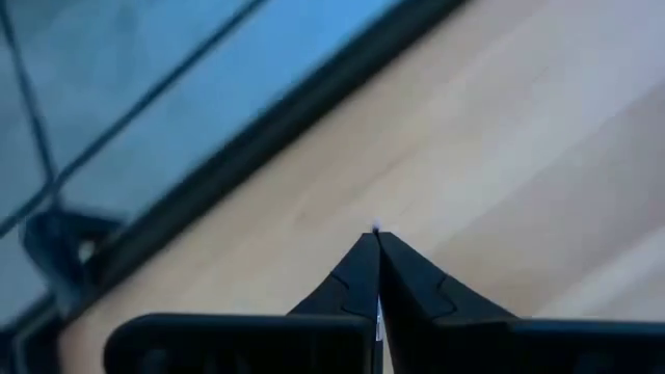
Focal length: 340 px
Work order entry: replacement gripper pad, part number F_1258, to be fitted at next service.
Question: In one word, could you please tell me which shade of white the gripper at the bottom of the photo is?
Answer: Black

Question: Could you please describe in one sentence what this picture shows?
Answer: A dark gripper is seen over a blurred, light wood-toned surface with a dark edge, beyond which lies a blue-grey area crossed by dark lines.

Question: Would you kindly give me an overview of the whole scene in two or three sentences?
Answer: The view is tilted and quite blurry, with a pale, wood-toned surface filling much of the frame. A dark diagonal edge separates it from a blue-grey area at the upper left, where there are dark lines and a dark object of unclear identity. Black gripper parts reach in from the bottom, meeting at a point near the middle.

Question: What's the depth to the blurred counter at 520,156 in millimetres? Tell me briefly.
Answer: 170 mm.

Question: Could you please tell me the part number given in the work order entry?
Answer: Part number F_1258

Question: The spot at pixel 312,220 — depth in millimetres? Tell me briefly.
Answer: 194 mm, roughly.

Question: How far away does the spot at pixel 195,266 sit from the point where this was shot in millimetres? Tell me briefly.
Answer: Close to 208 mm.

